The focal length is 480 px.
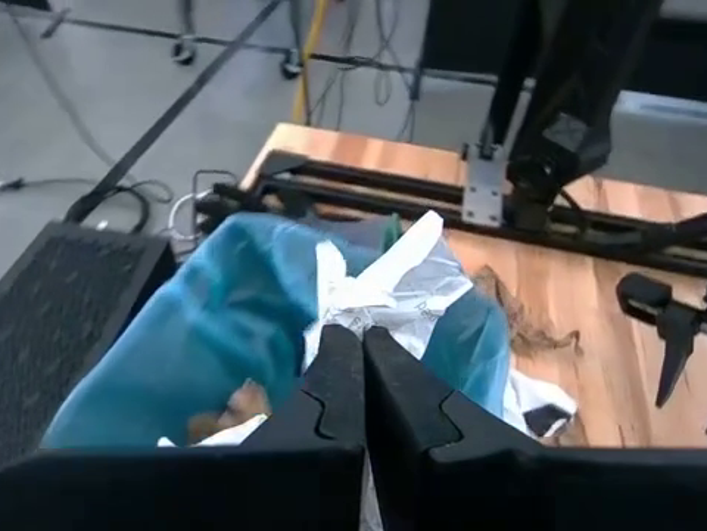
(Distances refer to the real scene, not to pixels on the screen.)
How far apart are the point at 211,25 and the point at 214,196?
2568 millimetres

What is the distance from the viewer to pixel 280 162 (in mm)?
674

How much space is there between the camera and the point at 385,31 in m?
2.625

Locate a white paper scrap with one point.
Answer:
[382,278]

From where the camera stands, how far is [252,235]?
0.315m

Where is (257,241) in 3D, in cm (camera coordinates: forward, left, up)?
(31.5, 6.5, 1.6)

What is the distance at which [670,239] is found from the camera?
624 millimetres

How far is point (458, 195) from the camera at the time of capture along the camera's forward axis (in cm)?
66.6

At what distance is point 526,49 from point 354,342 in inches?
26.37

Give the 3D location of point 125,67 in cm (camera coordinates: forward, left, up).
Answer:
(241.0, 118.6, 103.2)

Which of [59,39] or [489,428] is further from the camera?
[59,39]

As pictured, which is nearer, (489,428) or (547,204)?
(489,428)

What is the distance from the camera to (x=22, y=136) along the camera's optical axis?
77.37 inches

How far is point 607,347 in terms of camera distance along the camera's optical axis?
0.545 metres

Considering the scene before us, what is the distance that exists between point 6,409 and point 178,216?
115.0 cm

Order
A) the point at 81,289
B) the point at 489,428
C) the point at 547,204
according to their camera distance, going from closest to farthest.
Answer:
1. the point at 489,428
2. the point at 547,204
3. the point at 81,289

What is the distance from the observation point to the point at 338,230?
590 millimetres

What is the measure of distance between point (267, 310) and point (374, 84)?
2.317 meters
